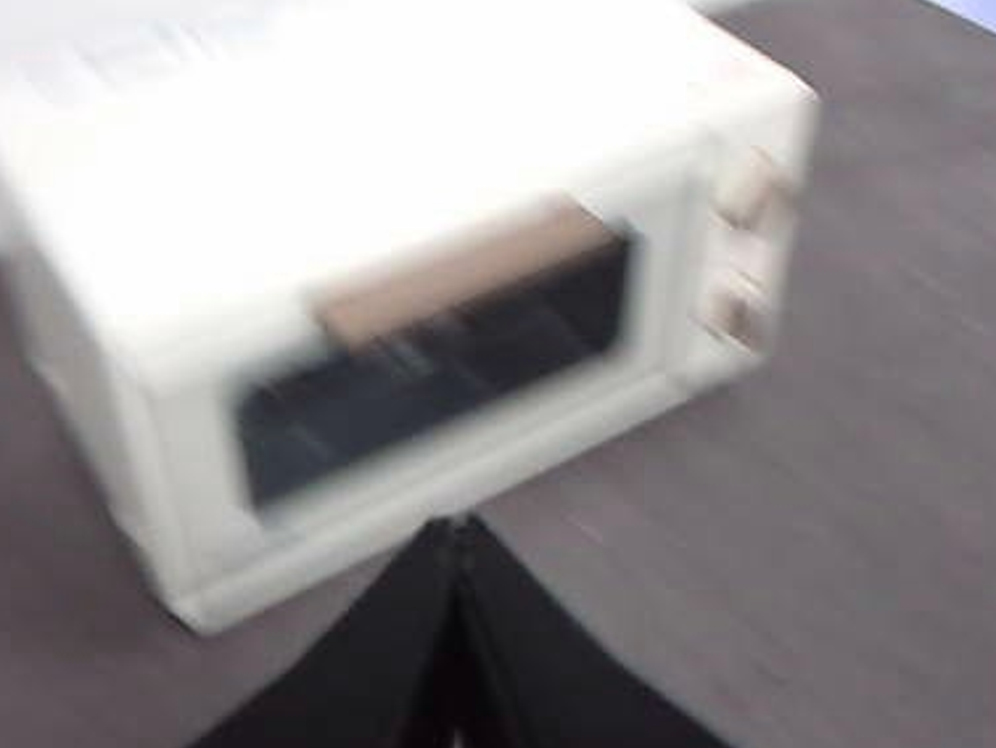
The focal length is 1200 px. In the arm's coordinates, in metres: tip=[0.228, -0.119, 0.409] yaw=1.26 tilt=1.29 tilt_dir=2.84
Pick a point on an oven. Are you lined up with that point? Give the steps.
Oven: at (381, 130)
Where the gripper would land, going straight down: below the image
Gap right in the image ≈ -0.037 m
Gap up in the image ≈ 0.416 m
Image right, in the arm's axes = (cos(yaw), sin(yaw)) = (cos(1.26), sin(1.26)) = (0.306, 0.952)
Image up, in the arm's axes = (-sin(yaw), cos(yaw)) = (-0.952, 0.306)
Move = gap right * image right + gap up * image up = -0.037 * (0.306, 0.952) + 0.416 * (-0.952, 0.306) = (-0.407, 0.092) m
Target = tip + move = (0.228, -0.119) + (-0.407, 0.092) = (-0.179, -0.027) m
Distance to move = sqrt((-0.407)^2 + 0.092^2) = 0.417 m
Lined up (within 0.02 m)? 0.417 >= 0.02, so no
